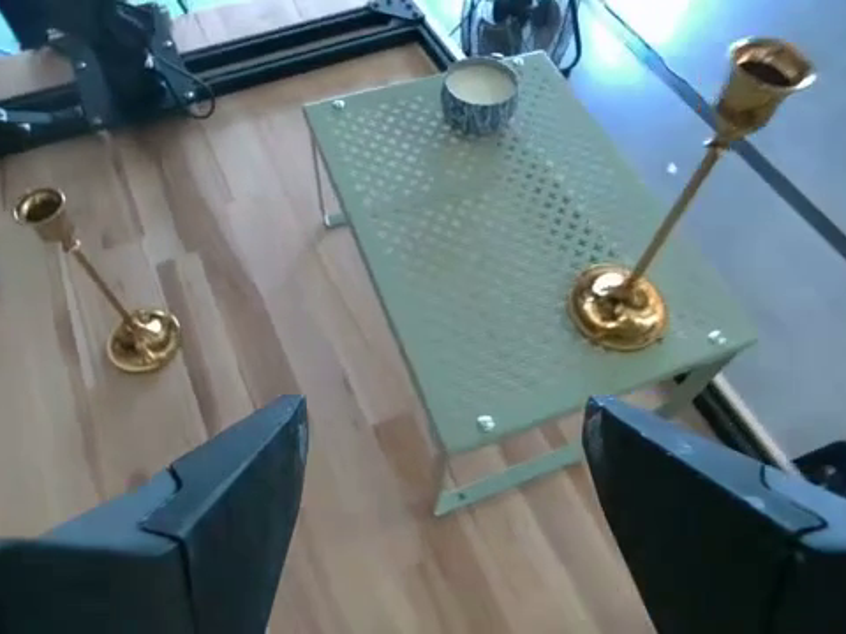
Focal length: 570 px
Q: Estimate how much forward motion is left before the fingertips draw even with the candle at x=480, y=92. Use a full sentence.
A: Moving straight along its axis, the tool tip reaches the level of the candle at x=480, y=92 after 15.3 in.
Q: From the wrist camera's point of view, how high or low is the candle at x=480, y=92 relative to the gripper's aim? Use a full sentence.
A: Viewed through the wrist-mounted camera, the candle at x=480, y=92 is displaced vertically from the gripper's boresight by 2.5 in up.
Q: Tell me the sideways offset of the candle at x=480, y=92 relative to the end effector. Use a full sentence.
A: The lateral offset of the candle at x=480, y=92 from the gripper fingertips is 2.0 in right.
